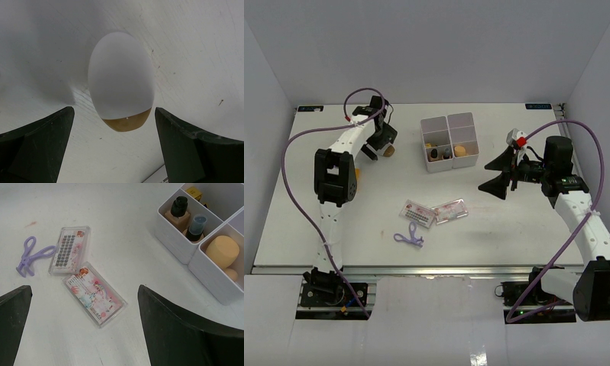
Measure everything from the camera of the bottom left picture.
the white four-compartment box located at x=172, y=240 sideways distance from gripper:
right: 0.145 m
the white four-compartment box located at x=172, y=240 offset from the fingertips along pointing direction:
0.181 m
